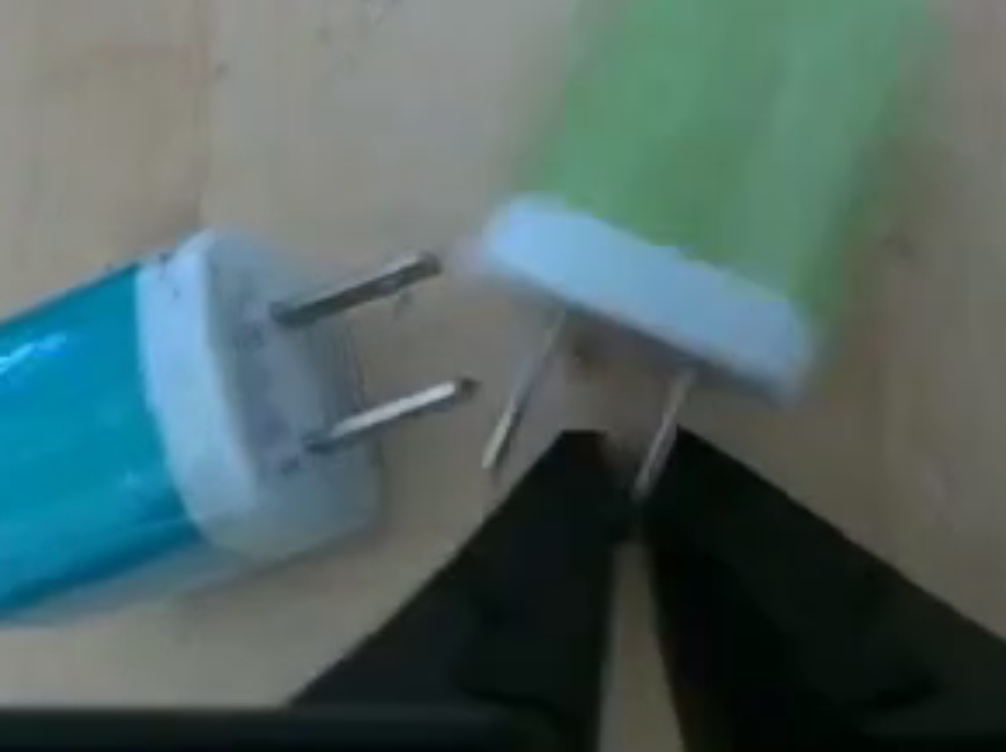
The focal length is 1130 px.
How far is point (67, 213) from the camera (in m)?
0.137
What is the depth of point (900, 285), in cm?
10.9
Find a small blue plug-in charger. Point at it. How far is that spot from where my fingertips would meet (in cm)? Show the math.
Where the fingertips would meet: at (622, 470), depth ≈ 11.0 cm
Small blue plug-in charger: at (137, 431), depth ≈ 9.5 cm
Ahead = object depth - fingertip depth = 9.5 - 11.0 = -1.5 cm
Right of the fingertips ≈ -4.3 cm
Down from the fingertips ≈ -0.6 cm
Distance = √(ahead² + right² + down²) = √((-1.5)² + (-4.3)² + (-0.6)²) = 4.6 cm
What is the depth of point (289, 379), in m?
0.104
